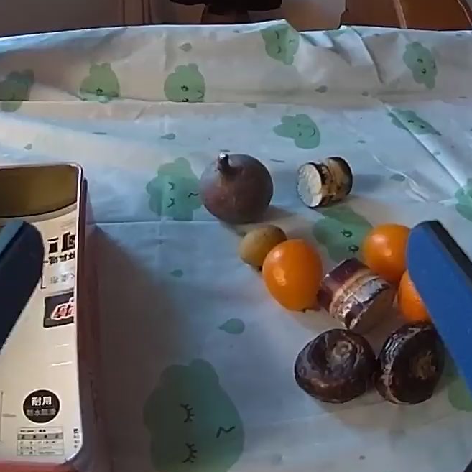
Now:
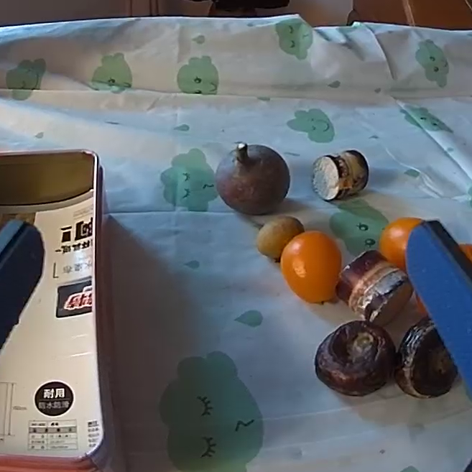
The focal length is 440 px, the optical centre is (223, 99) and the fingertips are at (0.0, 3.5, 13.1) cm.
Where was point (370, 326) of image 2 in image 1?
[349, 333]
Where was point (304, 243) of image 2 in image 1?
[285, 251]
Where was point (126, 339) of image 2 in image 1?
[111, 348]
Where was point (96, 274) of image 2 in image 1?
[79, 286]
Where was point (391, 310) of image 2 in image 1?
[372, 318]
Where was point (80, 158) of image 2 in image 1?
[65, 170]
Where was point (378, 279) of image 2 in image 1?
[358, 286]
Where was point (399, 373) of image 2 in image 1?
[378, 381]
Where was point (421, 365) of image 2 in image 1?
[400, 372]
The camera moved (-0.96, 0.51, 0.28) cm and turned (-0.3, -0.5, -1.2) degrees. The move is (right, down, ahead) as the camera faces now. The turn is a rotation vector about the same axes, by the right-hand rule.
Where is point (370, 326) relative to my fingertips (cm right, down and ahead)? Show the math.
Match in image 1: (349, 333)
Lens distortion: too large to triangulate
Depth ≈ 17.8 cm
Right of the camera ≈ 6.9 cm
Down from the camera ≈ 10.6 cm
Offset = (right, down, depth) − fingertips = (6.9, 10.6, 17.8) − (0.0, 3.5, 13.1) = (6.9, 7.1, 4.7) cm
If I closed now, would that point be between the fingertips? no
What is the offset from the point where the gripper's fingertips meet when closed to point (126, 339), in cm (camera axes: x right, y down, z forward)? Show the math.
Match in image 1: (111, 348)
Lens distortion: too large to triangulate
Depth ≈ 19.3 cm
Right of the camera ≈ -4.8 cm
Down from the camera ≈ 12.0 cm
Offset = (right, down, depth) − fingertips = (-4.8, 12.0, 19.3) − (0.0, 3.5, 13.1) = (-4.8, 8.5, 6.2) cm
If I closed now, would that point be between the fingertips? no
